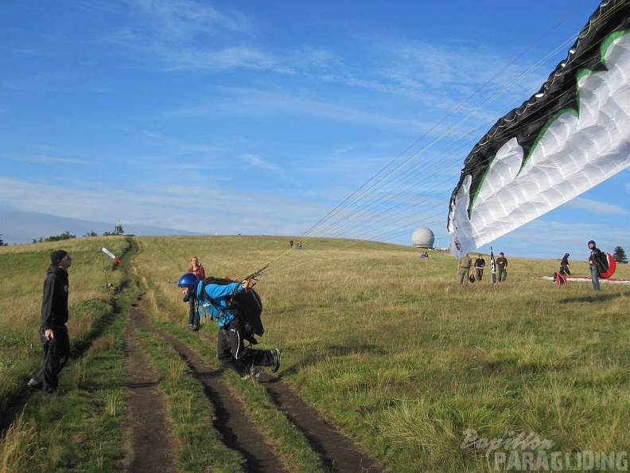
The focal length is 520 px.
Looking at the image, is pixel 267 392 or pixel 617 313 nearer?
pixel 267 392

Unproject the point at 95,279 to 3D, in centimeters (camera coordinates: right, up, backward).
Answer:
(-1289, -255, -3081)

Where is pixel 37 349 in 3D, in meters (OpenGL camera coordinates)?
(-5.18, -2.12, -9.79)

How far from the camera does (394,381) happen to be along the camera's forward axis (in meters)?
7.14

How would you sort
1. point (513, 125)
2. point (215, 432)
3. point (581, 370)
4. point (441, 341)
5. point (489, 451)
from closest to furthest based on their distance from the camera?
point (489, 451)
point (215, 432)
point (581, 370)
point (513, 125)
point (441, 341)

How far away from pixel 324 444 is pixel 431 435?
1214 millimetres

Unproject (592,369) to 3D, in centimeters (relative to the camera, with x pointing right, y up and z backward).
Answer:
(359, -173, -679)

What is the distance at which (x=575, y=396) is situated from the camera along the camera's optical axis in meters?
5.64

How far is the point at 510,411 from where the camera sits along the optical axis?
5426 mm

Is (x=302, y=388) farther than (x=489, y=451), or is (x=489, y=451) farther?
(x=302, y=388)

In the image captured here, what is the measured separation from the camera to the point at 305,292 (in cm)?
2048

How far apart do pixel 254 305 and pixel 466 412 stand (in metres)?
4.07

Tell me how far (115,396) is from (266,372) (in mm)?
2663

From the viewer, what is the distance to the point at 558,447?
15.0 feet

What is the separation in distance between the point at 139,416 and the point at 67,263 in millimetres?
2568

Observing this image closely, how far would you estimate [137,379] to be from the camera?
8477 mm

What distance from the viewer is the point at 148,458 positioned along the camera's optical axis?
5152 millimetres

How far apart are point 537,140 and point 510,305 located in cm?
714

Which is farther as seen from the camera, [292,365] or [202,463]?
[292,365]

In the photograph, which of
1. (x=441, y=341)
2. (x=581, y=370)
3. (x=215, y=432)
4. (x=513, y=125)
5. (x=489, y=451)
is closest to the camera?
(x=489, y=451)

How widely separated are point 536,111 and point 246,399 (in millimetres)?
6087

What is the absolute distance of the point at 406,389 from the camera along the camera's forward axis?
22.5 ft

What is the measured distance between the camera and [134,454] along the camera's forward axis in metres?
5.24
